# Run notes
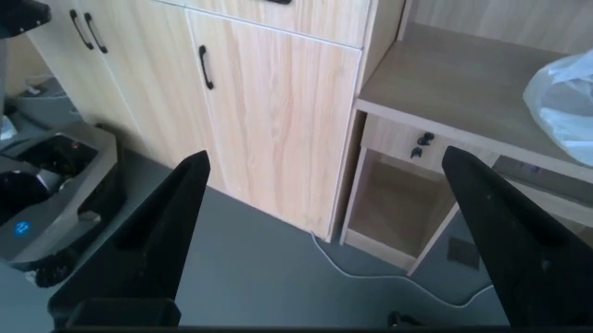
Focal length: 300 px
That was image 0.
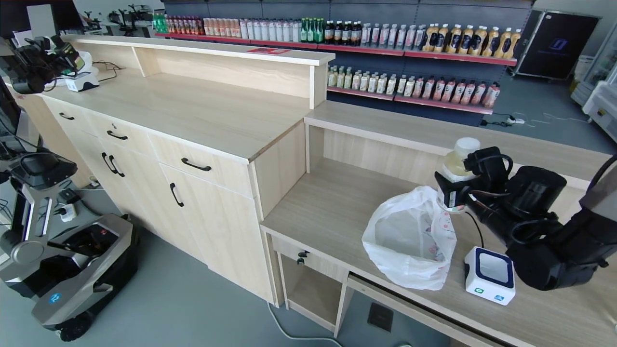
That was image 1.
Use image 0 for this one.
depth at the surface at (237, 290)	107.3 cm.
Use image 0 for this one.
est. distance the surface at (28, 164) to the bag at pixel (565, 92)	162.3 cm.
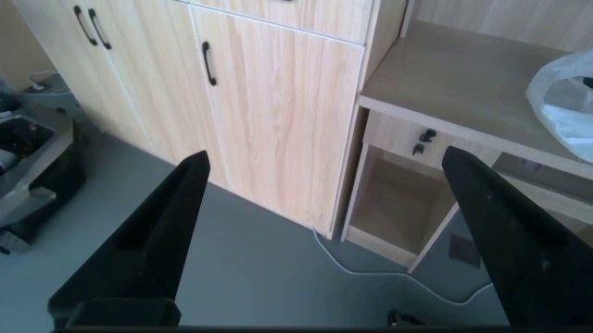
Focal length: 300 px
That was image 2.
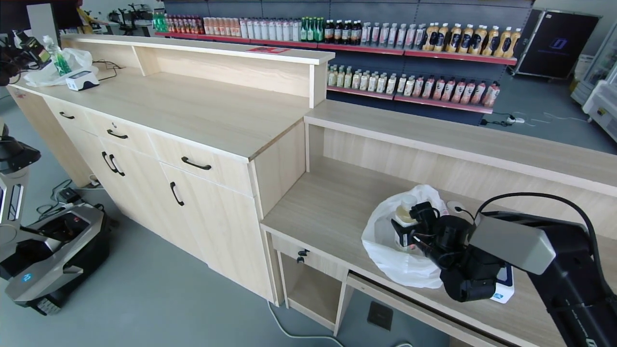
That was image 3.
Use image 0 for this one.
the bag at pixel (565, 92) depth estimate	69.7 cm.
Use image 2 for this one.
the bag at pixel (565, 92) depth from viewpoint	68.7 cm.
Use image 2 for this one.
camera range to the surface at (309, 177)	94.5 cm.
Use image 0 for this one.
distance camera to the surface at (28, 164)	105.4 cm.
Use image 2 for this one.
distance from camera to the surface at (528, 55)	79.3 cm.
